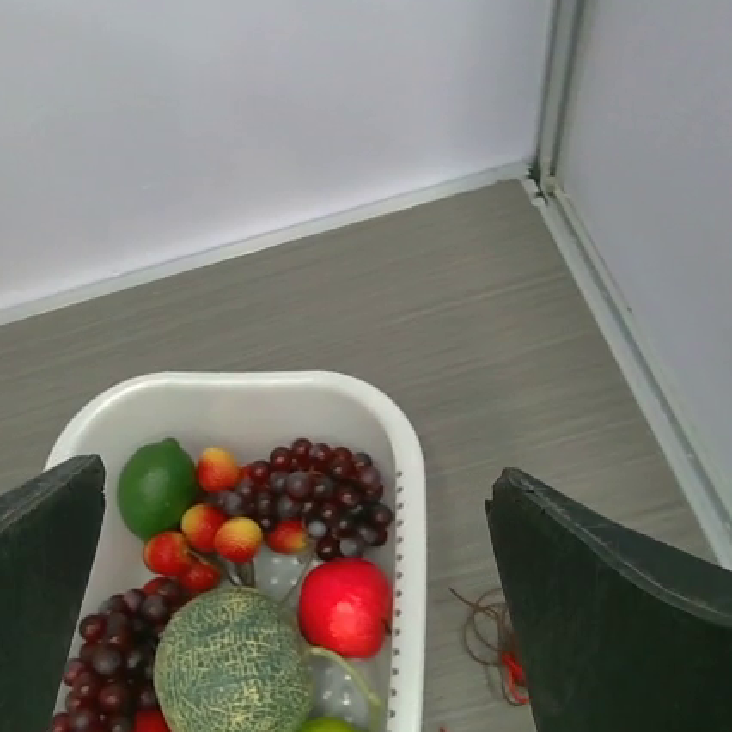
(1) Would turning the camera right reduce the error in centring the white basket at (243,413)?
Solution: No
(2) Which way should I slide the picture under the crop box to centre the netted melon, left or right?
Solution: Right
